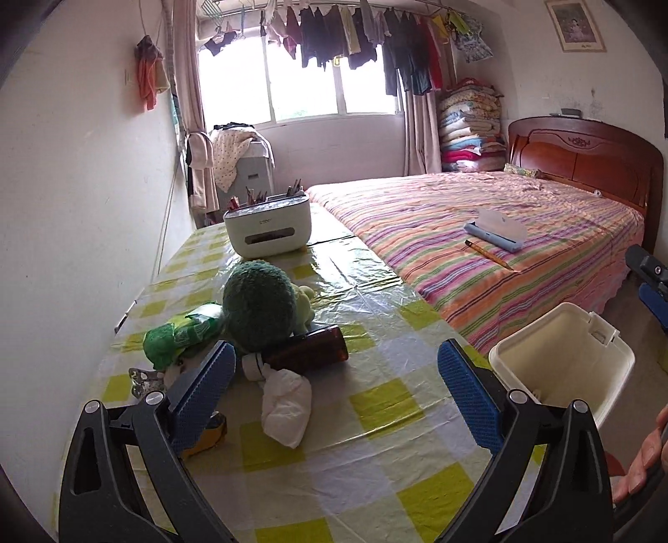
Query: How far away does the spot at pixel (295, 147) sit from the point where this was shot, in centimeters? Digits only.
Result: 247.0
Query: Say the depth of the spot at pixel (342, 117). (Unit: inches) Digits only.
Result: 96.9
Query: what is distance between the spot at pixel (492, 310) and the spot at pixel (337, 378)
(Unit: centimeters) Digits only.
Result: 27.3
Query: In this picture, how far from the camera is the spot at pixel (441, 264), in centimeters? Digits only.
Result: 45.4
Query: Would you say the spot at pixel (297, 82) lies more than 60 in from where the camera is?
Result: Yes.
